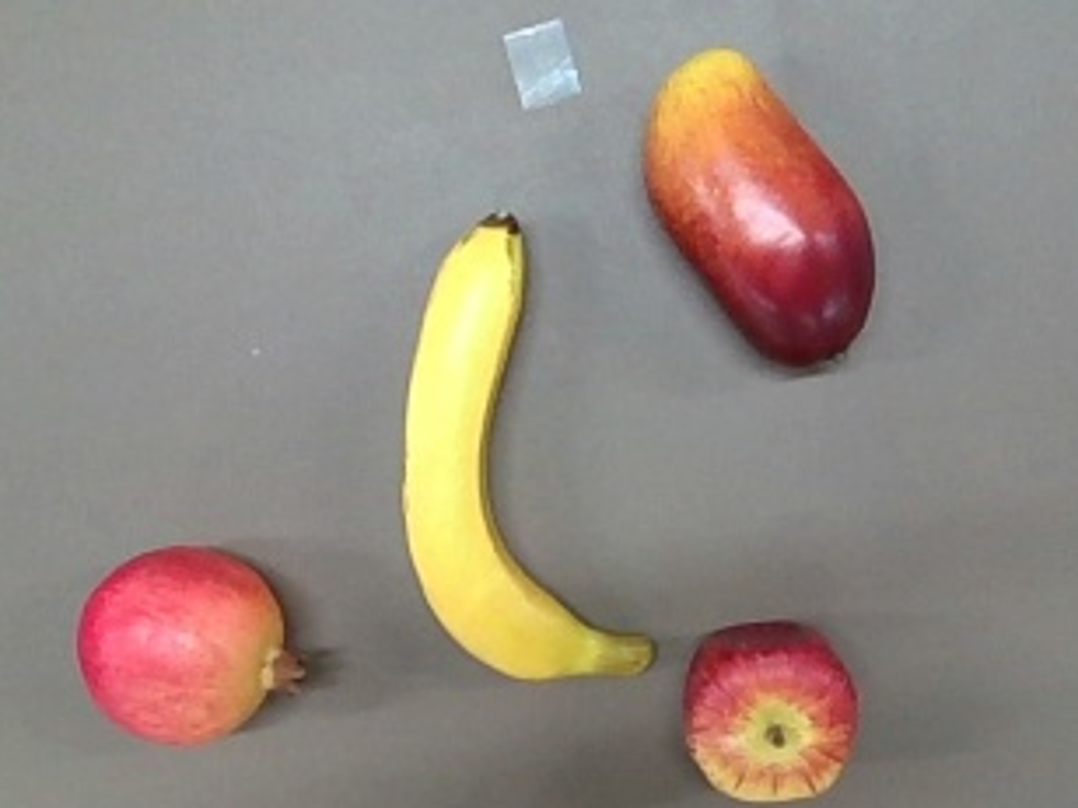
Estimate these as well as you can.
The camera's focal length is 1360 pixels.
For a robot that picked up the yellow banana, which way would it carry it to reach the red apple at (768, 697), left or right in the frame?
[A] left [B] right
=> [B]
Is the width of the red apple over 0.04 m?
[A] Yes [B] No
=> [A]
